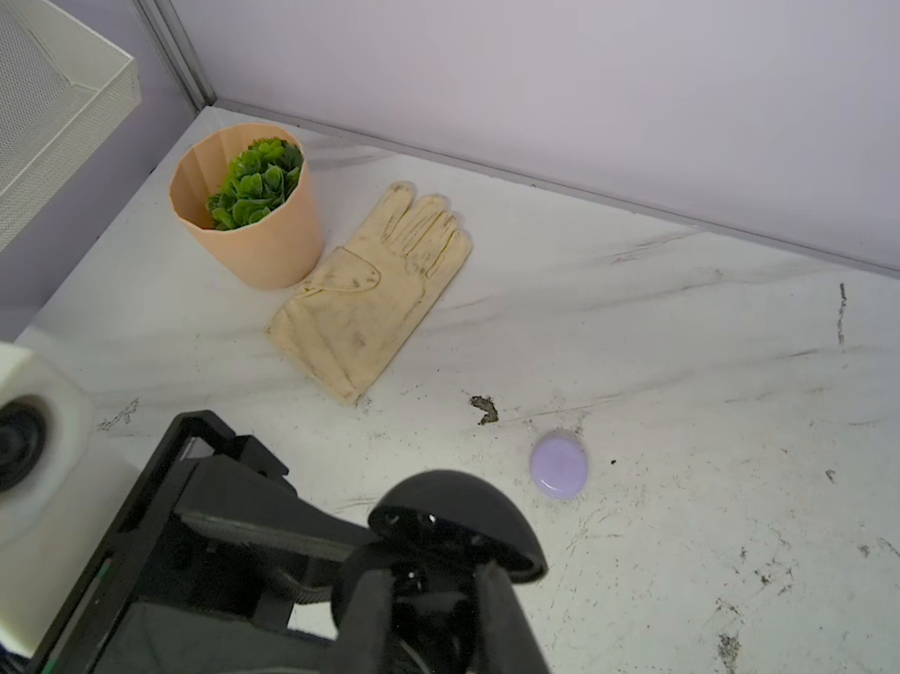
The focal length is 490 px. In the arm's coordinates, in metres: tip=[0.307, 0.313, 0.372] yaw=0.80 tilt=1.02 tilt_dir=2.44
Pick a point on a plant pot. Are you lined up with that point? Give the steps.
Plant pot: pixel (269, 250)
Spot straight below the gripper: (469, 625)
Error right in the picture ≈ -0.181 m
Error up in the picture ≈ 0.300 m
Picture right, in the arm's axes = (cos(yaw), sin(yaw)) = (cos(0.80), sin(0.80)) = (0.697, 0.717)
Picture up, in the arm's axes = (-sin(yaw), cos(yaw)) = (-0.717, 0.697)
Move = error right * picture right + error up * picture up = -0.181 * (0.697, 0.717) + 0.300 * (-0.717, 0.697) = (-0.341, 0.079) m
Goal = tip + move = (0.307, 0.313) + (-0.341, 0.079) = (-0.034, 0.392) m
Distance to move = sqrt((-0.341)^2 + 0.079^2) = 0.350 m
Lined up (within 0.02 m)? 0.350 >= 0.02, so no
